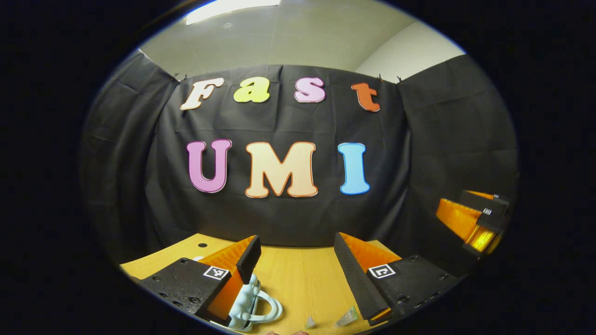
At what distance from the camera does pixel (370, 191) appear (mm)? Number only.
720

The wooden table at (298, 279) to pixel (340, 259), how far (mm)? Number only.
492

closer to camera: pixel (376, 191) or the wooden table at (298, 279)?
wooden table at (298, 279)

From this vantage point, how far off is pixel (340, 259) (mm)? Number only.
118

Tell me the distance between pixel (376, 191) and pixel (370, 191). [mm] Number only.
43

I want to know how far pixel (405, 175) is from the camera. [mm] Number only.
715

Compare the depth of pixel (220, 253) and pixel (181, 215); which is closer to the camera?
pixel (220, 253)

